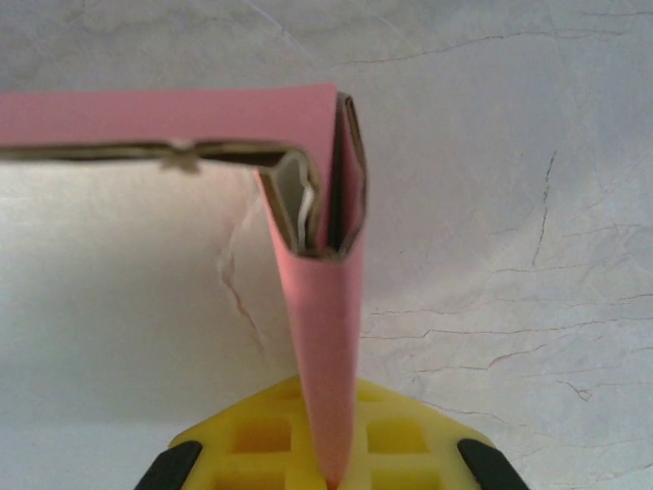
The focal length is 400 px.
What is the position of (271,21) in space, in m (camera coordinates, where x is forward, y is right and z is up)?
(0.127, -0.016, 0.072)

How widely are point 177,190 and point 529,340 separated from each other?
15.4cm

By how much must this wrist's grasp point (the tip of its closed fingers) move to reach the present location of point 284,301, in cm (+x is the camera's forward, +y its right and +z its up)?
(5.2, -1.5, 1.5)

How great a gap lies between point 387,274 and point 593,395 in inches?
4.83

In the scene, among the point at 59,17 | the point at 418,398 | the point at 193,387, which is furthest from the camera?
the point at 418,398

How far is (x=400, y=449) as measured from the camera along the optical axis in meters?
0.07

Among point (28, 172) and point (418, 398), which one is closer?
point (28, 172)

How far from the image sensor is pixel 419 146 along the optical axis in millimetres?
146

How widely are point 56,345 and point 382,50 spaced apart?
0.15 m

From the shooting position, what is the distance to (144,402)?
0.14m

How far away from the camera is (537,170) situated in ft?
0.52

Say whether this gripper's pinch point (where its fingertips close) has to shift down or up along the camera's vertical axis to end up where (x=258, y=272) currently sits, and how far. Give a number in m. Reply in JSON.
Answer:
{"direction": "up", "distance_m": 0.026}

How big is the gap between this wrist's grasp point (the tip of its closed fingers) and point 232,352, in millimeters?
62

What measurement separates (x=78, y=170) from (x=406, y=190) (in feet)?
0.36

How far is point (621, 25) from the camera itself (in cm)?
15.4

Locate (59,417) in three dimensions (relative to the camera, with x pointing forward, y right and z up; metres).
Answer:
(0.135, -0.089, -0.058)

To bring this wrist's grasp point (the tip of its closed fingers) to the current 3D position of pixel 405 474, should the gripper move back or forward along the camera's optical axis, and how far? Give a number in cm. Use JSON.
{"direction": "back", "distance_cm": 3.5}

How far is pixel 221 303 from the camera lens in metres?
0.14

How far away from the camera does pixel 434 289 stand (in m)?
0.16

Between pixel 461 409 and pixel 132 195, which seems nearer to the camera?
pixel 132 195

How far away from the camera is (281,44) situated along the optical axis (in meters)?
0.13

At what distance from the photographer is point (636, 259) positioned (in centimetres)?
17.7

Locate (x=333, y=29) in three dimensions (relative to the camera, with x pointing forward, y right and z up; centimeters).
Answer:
(13.2, 0.4, 7.2)

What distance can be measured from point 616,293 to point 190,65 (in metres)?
0.20

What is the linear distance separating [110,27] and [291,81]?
0.182ft

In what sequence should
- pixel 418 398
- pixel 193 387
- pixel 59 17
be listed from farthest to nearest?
pixel 418 398, pixel 193 387, pixel 59 17

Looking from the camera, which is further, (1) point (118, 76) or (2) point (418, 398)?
(2) point (418, 398)
